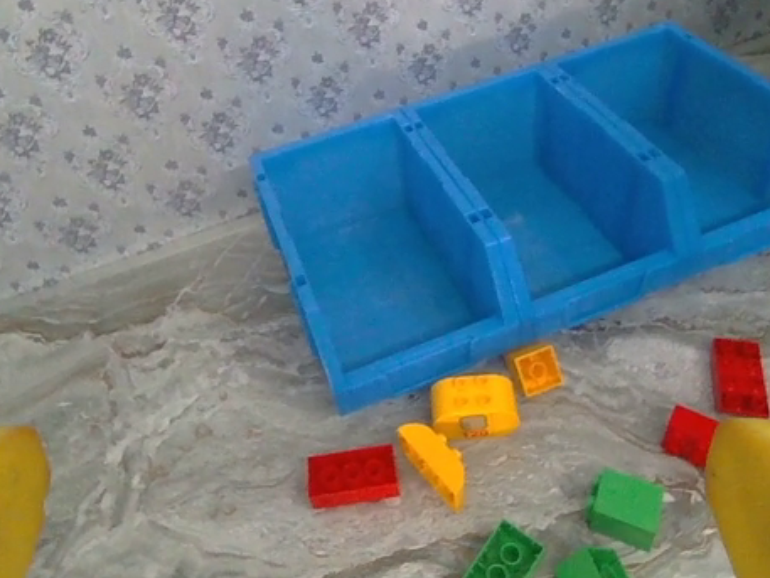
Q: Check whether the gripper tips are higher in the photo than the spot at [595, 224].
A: No
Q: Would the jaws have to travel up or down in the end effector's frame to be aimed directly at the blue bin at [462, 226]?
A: Down
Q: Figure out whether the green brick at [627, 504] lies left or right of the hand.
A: Right
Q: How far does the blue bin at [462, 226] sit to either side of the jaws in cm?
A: Right by 7.3 cm
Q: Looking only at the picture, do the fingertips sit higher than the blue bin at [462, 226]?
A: No
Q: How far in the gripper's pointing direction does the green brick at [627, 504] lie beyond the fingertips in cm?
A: 23.0 cm
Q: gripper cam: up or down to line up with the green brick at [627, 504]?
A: Down
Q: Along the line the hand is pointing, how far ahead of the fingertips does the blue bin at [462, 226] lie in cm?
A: 40.7 cm
